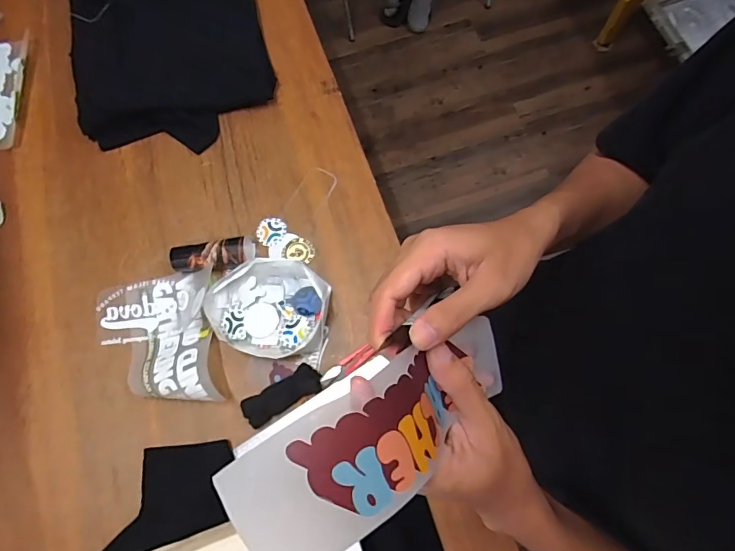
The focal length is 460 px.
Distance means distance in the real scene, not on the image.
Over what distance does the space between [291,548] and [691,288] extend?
0.41 m

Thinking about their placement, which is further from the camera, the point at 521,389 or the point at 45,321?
the point at 45,321

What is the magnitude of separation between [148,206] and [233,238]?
0.19 metres

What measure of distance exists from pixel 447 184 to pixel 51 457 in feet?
4.64

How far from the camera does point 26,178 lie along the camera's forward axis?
90.9 centimetres

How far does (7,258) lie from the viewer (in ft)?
2.85

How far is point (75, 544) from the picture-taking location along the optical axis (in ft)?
2.34

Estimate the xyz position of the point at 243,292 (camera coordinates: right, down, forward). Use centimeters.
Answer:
(-21.5, 3.0, 80.0)

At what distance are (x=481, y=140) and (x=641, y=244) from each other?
1465mm

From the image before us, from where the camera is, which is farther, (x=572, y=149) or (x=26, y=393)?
(x=572, y=149)

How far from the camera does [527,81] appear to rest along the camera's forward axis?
6.000 feet

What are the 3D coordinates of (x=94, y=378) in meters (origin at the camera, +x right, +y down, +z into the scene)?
(-0.461, 0.173, 0.787)

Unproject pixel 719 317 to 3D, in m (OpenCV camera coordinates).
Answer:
(0.324, 0.038, 0.409)

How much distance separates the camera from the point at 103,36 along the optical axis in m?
0.92

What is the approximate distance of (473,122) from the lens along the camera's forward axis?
179.0 centimetres

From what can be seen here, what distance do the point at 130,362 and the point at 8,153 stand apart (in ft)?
1.72

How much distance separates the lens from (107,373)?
78.7 centimetres

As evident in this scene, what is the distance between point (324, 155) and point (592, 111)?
140.3 centimetres

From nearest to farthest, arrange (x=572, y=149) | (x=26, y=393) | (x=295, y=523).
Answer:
(x=295, y=523)
(x=26, y=393)
(x=572, y=149)

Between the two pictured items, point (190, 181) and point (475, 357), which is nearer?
point (475, 357)

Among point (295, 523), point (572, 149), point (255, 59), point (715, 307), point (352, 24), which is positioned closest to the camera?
point (295, 523)

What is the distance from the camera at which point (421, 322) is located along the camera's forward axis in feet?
0.83

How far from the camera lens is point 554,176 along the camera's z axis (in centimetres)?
171.3
